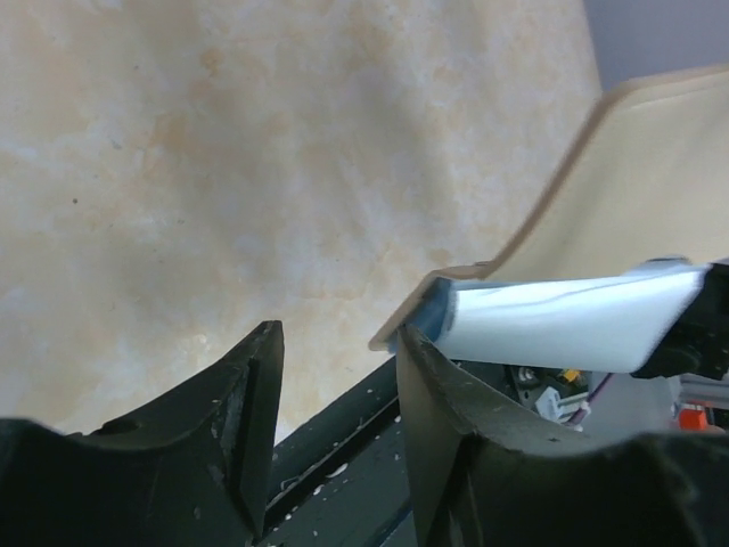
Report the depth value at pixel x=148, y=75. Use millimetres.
I'd estimate 234 millimetres.

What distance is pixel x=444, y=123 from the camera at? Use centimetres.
The camera is 39.5 centimetres from pixel x=444, y=123.

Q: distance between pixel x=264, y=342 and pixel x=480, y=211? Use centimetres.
~33.4 centimetres

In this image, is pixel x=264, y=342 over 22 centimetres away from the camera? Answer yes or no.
No.

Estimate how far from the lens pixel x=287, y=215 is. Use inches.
It's 11.3 inches away.

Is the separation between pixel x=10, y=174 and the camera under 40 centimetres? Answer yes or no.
Yes.

